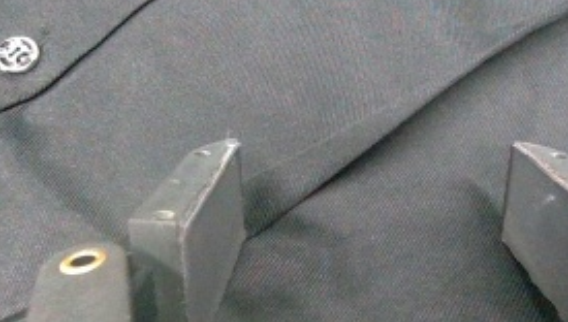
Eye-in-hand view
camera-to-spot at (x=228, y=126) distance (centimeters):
11.3
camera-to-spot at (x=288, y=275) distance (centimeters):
9.5
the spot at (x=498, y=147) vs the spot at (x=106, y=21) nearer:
spot at (x=498, y=147)
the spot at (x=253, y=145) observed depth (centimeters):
11.1
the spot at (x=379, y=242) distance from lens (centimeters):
9.6
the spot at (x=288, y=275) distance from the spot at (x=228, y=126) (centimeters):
4.0
